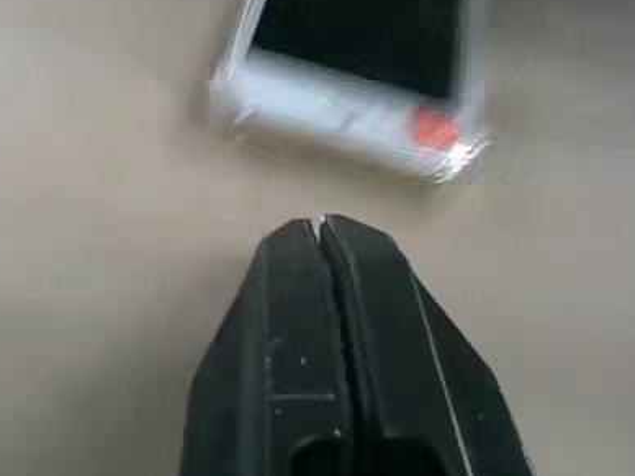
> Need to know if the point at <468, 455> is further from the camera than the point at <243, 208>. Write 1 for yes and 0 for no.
0
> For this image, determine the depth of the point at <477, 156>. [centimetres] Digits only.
13.2
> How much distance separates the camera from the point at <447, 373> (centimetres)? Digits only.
6.4
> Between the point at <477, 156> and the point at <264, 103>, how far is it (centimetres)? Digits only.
4.5
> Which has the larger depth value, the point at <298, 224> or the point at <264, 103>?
point at <264, 103>
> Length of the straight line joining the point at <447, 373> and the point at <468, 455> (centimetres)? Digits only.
0.8
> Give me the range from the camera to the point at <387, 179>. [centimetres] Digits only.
12.5
